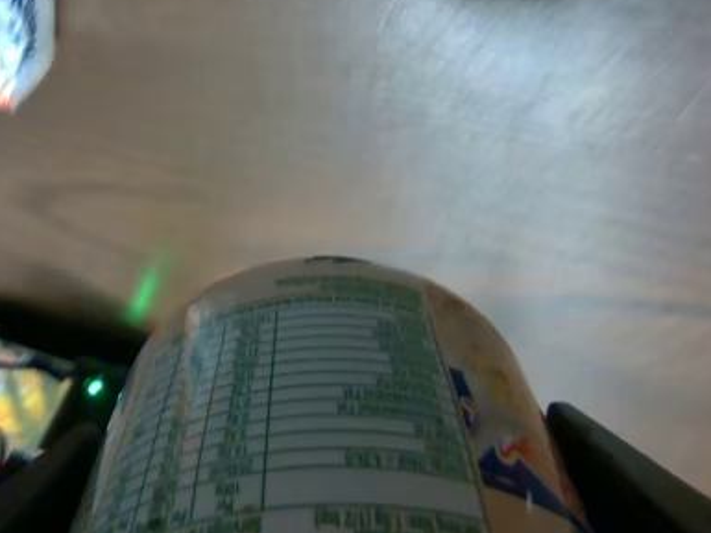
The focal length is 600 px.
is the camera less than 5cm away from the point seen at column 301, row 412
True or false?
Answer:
False.
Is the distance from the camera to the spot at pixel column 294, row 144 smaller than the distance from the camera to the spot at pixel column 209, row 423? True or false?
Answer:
False.
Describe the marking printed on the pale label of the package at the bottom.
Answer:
It has a green table with rows and columns of small text.
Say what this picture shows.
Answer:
A package with a green printed table on its label is seen close up, between dark shapes at the photo's edges, above a pale, wood-like surface.
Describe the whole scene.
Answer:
A rounded package with a pale label full of green print fills the bottom of the view, with dark shapes on either side of it. Behind it is a blurry greyish-brown surface with a shiny patch of light. A green light glows at the lower left, and part of a shiny object shows in the top left corner.
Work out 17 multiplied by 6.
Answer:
17 multiplied by 6 is 102.
